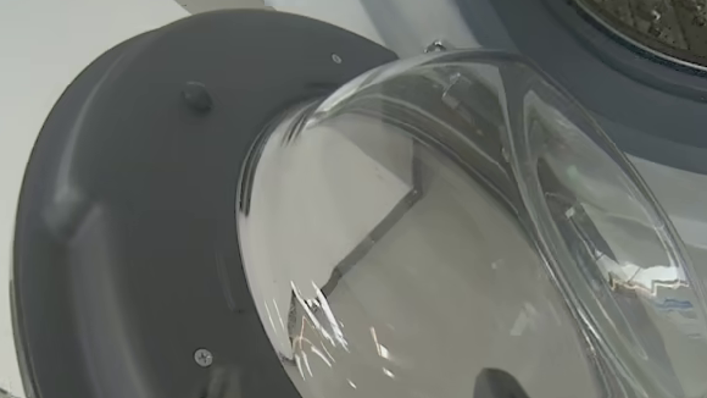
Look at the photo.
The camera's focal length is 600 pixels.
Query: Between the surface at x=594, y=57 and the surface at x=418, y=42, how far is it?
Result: Approximately 13.7 centimeters.
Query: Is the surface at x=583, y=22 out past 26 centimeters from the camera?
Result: Yes.
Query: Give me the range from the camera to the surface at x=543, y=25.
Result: Approximately 48.9 centimeters.
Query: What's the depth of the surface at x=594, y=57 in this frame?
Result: Approximately 50.2 centimeters.
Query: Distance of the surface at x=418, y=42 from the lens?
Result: Approximately 53.1 centimeters.
